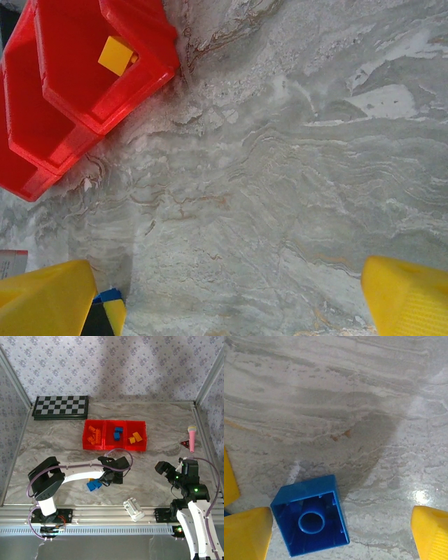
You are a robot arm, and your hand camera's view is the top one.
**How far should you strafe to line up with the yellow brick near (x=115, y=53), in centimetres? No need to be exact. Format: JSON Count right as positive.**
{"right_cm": -12}

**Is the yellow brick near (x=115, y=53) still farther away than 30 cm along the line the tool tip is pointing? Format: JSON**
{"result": false}

